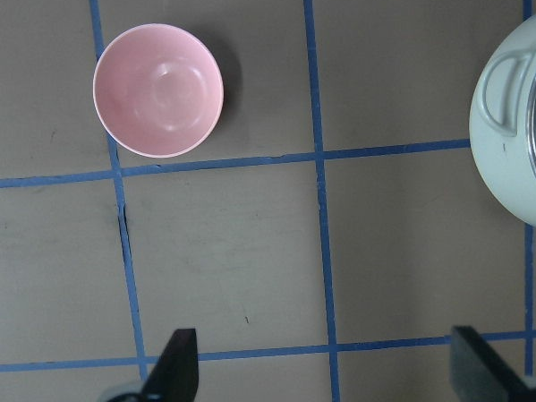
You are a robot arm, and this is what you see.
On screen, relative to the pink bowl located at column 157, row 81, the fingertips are lower.
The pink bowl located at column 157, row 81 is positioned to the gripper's left.
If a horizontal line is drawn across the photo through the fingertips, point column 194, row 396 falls below it.
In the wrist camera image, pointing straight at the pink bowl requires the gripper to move up.
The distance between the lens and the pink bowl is 47.0 centimetres.
